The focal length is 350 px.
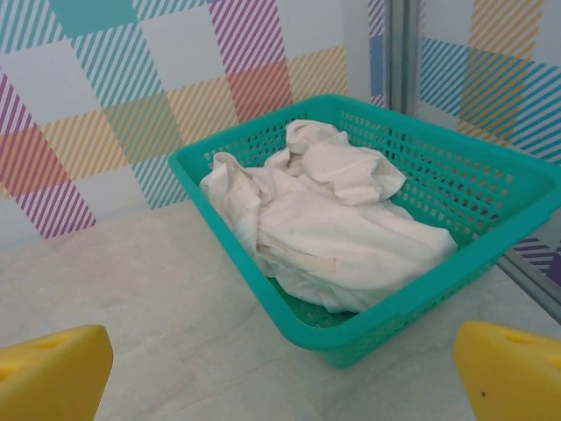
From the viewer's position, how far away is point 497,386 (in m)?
0.077

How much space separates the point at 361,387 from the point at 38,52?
509 millimetres

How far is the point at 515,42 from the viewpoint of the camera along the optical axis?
0.338 m

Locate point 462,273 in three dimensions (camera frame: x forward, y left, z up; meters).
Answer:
(0.218, -0.119, -0.039)

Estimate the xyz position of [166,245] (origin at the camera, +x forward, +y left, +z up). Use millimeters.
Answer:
(467, 148, -45)

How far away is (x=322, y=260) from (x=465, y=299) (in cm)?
13.8

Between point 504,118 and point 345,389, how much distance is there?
33.1 centimetres

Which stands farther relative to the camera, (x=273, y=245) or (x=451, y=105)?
(x=451, y=105)

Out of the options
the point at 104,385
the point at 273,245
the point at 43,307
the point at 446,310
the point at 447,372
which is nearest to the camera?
the point at 104,385

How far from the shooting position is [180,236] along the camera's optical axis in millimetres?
476

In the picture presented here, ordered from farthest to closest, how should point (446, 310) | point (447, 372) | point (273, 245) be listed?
point (273, 245) → point (446, 310) → point (447, 372)

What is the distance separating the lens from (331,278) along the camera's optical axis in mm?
305

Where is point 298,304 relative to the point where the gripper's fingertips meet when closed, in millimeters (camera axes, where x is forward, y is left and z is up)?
(255, -21, -59)

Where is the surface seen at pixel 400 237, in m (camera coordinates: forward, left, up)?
(0.301, -0.108, -0.022)

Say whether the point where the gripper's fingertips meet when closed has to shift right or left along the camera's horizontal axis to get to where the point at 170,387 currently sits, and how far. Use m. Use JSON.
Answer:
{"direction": "left", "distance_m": 0.095}

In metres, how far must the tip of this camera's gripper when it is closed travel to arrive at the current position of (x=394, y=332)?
0.228

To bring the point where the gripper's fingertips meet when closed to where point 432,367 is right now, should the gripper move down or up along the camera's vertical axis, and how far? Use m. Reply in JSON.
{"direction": "down", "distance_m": 0.089}

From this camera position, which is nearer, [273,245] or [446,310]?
[446,310]

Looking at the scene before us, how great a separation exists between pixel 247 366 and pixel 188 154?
273mm

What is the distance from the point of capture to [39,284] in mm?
451

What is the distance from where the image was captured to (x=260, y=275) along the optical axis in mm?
247

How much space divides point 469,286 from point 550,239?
4.66 inches

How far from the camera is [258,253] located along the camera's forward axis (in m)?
0.369

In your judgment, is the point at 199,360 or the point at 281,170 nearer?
the point at 199,360

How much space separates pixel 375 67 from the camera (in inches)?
20.59

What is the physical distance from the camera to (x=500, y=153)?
0.302m

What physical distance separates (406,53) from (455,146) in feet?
0.742
